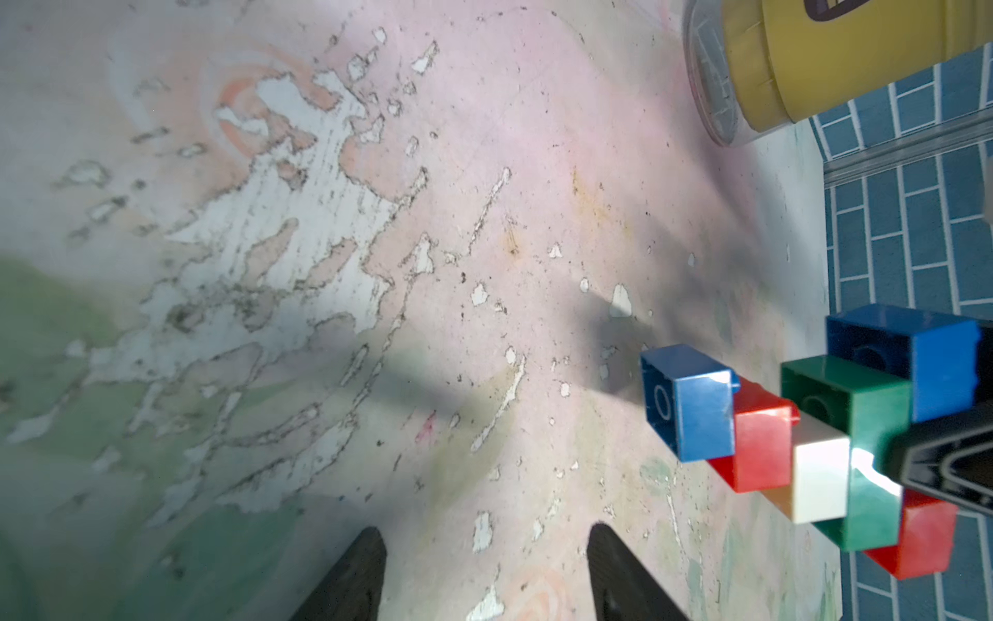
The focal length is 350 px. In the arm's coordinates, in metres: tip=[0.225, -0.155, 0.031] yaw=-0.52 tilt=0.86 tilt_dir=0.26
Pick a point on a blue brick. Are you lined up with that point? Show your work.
Blue brick: at (691, 402)
Spot straight below the gripper: (444, 507)
Offset right in the picture ≈ 0.057 m
Offset up in the picture ≈ 0.031 m
Picture right, in the arm's axes = (cos(yaw), sin(yaw)) = (cos(-0.52), sin(-0.52)) = (0.868, -0.497)
Picture up, in the arm's axes = (-sin(yaw), cos(yaw)) = (0.497, 0.868)
Move = offset right * picture right + offset up * picture up = 0.057 * (0.868, -0.497) + 0.031 * (0.497, 0.868) = (0.065, -0.001) m
Goal = tip + move = (0.225, -0.155) + (0.065, -0.001) = (0.290, -0.156) m
Length of the move = sqrt(0.065^2 + (-0.001)^2) = 0.065 m
Lined up (within 0.02 m)? 0.065 >= 0.02, so no
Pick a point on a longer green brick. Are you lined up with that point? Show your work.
Longer green brick: at (854, 410)
Spot straight below the gripper: (444, 507)
Offset right in the picture ≈ 0.101 m
Offset up in the picture ≈ 0.028 m
Picture right, in the arm's axes = (cos(yaw), sin(yaw)) = (cos(-0.52), sin(-0.52)) = (0.868, -0.497)
Picture up, in the arm's axes = (-sin(yaw), cos(yaw)) = (0.497, 0.868)
Move = offset right * picture right + offset up * picture up = 0.101 * (0.868, -0.497) + 0.028 * (0.497, 0.868) = (0.102, -0.026) m
Goal = tip + move = (0.225, -0.155) + (0.102, -0.026) = (0.327, -0.181) m
Length of the move = sqrt(0.102^2 + (-0.026)^2) = 0.105 m
Lined up (within 0.02 m)? 0.105 >= 0.02, so no
